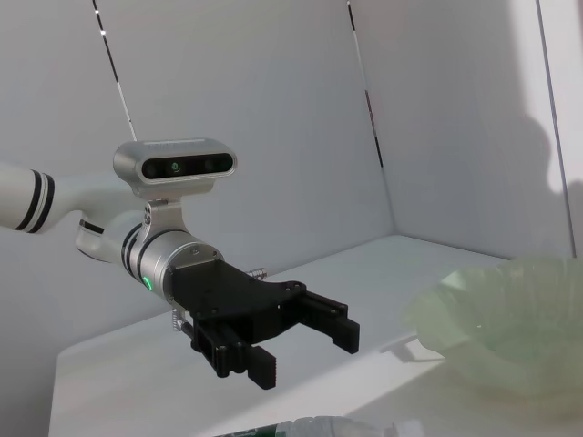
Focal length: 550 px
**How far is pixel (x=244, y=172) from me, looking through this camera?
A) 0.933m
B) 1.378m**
A

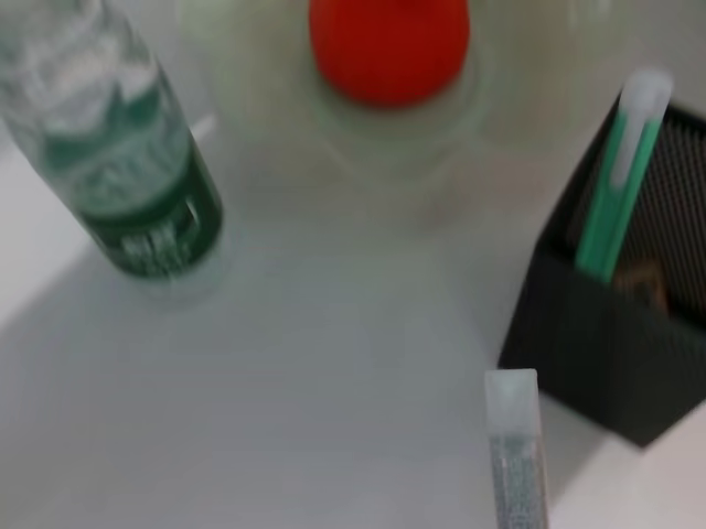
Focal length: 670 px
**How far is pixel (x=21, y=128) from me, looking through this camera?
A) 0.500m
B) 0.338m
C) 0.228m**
C

